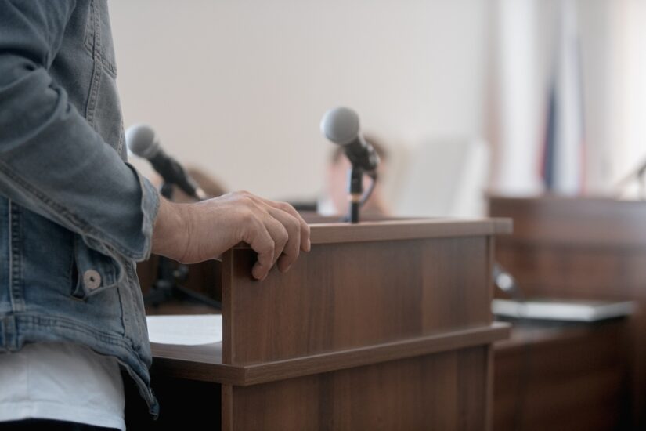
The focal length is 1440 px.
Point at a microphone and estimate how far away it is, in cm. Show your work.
Pixel: (161, 160)
Opposite edges: (128, 128), (202, 200)
Size in the image = √((202 - 128)² + (200 - 128)²) = 103 px
Actual size ≈ 15.1 cm
Distance from the camera = focal length · actual size / size in the image = 1440 · 15.1 / 103 = 211.1 cm
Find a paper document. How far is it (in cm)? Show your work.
Pixel: (185, 329)
Opposite edges: (148, 329), (221, 328)
Size in the image = √((221 - 148)² + (329 - 328)²) = 73 px
Actual size ≈ 9.6 cm
Distance from the camera = focal length · actual size / size in the image = 1440 · 9.6 / 73 = 189.4 cm
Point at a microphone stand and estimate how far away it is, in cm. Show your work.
Pixel: (173, 277)
Opposite edges: (162, 185), (178, 298)
Size in the image = √((178 - 162)² + (298 - 185)²) = 114 px
Actual size ≈ 16.5 cm
Distance from the camera = focal length · actual size / size in the image = 1440 · 16.5 / 114 = 208.4 cm
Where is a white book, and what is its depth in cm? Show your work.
Pixel: (561, 309)
Opposite edges: (491, 308), (633, 311)
Size in the image = √((633 - 491)² + (311 - 308)²) = 142 px
Actual size ≈ 34.3 cm
Distance from the camera = focal length · actual size / size in the image = 1440 · 34.3 / 142 = 347.8 cm
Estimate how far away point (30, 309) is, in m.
1.522
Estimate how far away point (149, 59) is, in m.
4.745
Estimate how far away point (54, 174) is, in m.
1.518
